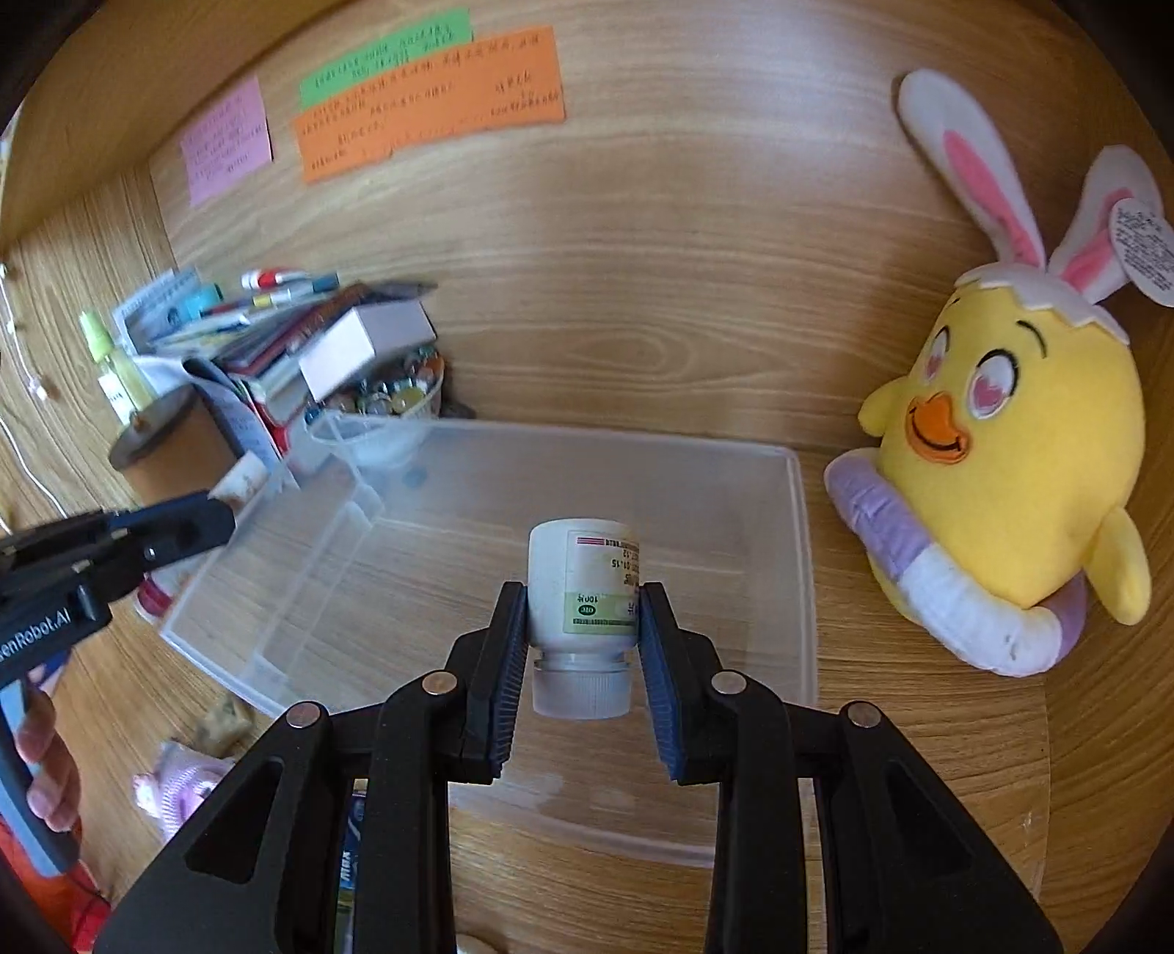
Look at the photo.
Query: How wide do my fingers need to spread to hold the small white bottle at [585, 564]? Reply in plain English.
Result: It measures about 0.026 meters.
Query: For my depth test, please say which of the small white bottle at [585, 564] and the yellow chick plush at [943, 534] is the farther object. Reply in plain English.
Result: It's the yellow chick plush.
